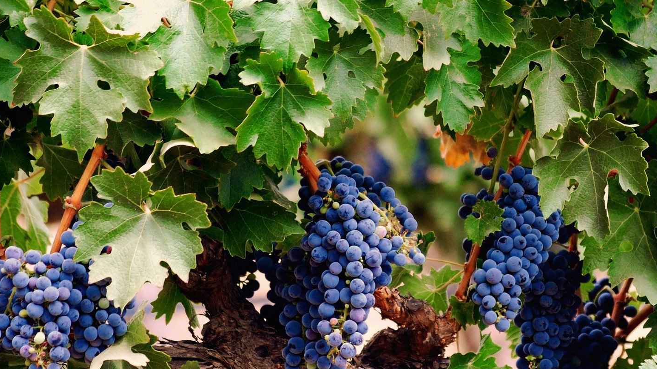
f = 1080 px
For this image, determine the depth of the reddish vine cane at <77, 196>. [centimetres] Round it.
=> The depth is 75cm.
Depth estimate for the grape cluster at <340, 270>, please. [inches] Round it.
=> Somewhere near 31in.
